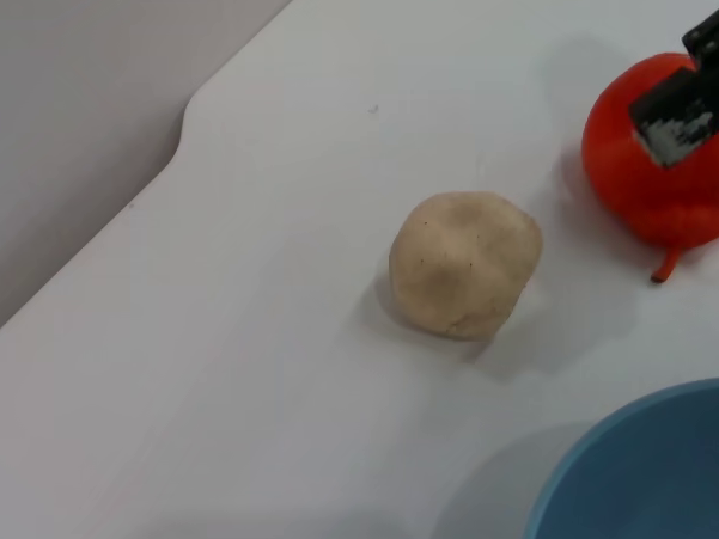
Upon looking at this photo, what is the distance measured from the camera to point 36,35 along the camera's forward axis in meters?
0.31

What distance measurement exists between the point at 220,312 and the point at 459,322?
0.11 meters

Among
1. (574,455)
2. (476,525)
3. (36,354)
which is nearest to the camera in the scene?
(574,455)

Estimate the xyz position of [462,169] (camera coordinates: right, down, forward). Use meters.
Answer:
(0.052, -0.051, 0.369)

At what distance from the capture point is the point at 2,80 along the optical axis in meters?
0.30

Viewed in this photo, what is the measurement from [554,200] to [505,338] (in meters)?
0.08

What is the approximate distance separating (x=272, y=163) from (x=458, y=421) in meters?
0.17

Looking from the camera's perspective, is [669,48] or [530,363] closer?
[530,363]

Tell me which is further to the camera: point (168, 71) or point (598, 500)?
point (168, 71)

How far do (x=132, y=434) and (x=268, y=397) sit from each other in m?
0.06

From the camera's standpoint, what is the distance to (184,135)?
1.302ft

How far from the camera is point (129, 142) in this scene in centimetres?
38.6

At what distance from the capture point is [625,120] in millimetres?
321

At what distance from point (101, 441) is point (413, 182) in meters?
0.19

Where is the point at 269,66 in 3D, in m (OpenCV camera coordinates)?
(-0.053, -0.120, 0.429)

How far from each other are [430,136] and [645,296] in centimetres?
13.7

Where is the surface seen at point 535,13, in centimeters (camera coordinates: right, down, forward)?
(10.6, -15.5, 44.4)

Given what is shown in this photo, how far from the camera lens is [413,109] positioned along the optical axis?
39.8 centimetres

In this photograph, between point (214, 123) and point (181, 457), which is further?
point (214, 123)

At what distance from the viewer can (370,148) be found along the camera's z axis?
38.2 centimetres

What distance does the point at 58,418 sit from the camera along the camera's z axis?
29.5 cm

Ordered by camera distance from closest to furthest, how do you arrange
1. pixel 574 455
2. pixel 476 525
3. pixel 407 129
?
1. pixel 574 455
2. pixel 476 525
3. pixel 407 129

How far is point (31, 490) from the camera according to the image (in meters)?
0.28
